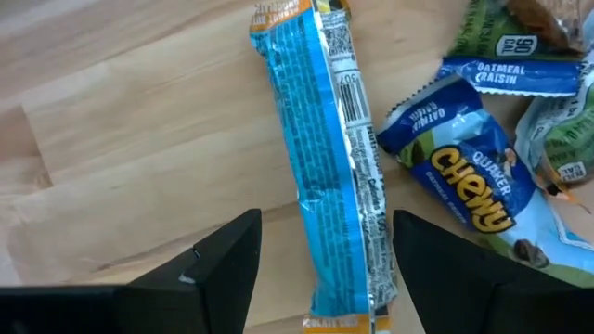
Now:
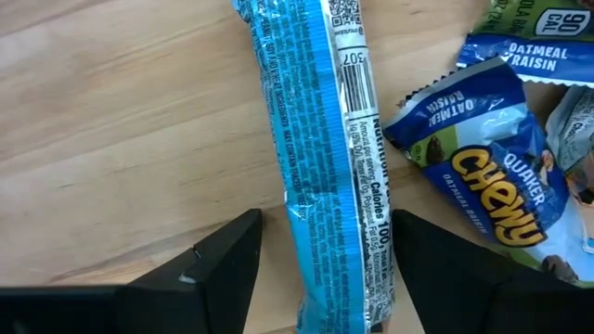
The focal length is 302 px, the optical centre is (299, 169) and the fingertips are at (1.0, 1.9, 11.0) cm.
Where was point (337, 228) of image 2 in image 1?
[341, 218]
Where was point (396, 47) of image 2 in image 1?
[385, 70]
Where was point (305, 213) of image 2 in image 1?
[314, 207]
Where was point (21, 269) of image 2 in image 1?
[75, 258]
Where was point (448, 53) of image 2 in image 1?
[429, 72]
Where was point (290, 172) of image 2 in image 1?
[300, 172]
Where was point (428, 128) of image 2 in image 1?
[412, 134]
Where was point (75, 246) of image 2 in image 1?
[120, 238]
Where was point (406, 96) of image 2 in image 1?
[392, 107]
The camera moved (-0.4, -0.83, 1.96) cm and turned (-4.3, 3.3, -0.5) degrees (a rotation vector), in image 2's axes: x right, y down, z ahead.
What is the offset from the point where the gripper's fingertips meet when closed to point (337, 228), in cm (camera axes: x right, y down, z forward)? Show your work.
In image 1: (341, 218)
Lens distortion: small
Corrected for the turn = (341, 218) rotated by (4.3, -3.3, 0.5) degrees = (323, 195)
Disparity in y = 195 - 228 = -33 px
Pixels from centre = 195 - 169 = 26 px
Depth = (focal length * move down - pixels from centre * move ahead) / disparity = (302 * (-0.83) - 26 * 1.96) / (-33) = (-250.66 - 50.96) / (-33) = -301.62 / (-33) = 9.1 cm
Right of the camera = (x - centre x) * depth / focal length = (337 - 299) * 9.1 / 302 = 1.1 cm
Down from the camera = (y - centre y) * depth / focal length = (228 - 169) * 9.1 / 302 = 1.8 cm
From the fingertips = (right, down, depth) - fingertips = (1.1, 1.8, 9.1) - (1.0, 1.9, 11.0) = (0.1, -0.1, -1.9) cm
Between the fingers? yes
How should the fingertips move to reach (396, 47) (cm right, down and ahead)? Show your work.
In image 1: (385, 70)
Lens distortion: small
Corrected for the turn = (385, 70) rotated by (4.3, -3.3, 0.5) degrees = (370, 47)
Disparity in x = 370 - 396 = -26 px
Pixels from centre = 370 - 299 = 71 px
Depth = (focal length * move right - pixels from centre * move ahead) / disparity = (302 * (-0.4) - 71 * 1.96) / (-26) = (-120.8 - 139.16) / (-26) = -259.96 / (-26) = 10.0 cm
Right of the camera = (x - centre x) * depth / focal length = (396 - 299) * 10.0 / 302 = 3.2 cm
Down from the camera = (y - centre y) * depth / focal length = (47 - 169) * 10.0 / 302 = -4.0 cm
From the fingertips = (right, down, depth) - fingertips = (3.2, -4.0, 10.0) - (1.0, 1.9, 11.0) = (2.2, -5.9, -1.0) cm
Between the fingers? no
